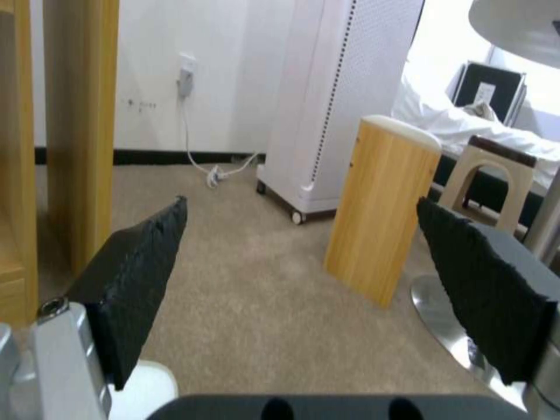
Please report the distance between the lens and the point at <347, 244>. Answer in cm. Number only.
94.5

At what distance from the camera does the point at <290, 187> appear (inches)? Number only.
48.7

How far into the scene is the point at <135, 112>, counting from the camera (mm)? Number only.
1174

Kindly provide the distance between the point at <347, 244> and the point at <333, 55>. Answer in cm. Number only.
53.7

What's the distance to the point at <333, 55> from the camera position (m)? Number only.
1.065

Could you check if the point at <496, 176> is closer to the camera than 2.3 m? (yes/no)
yes

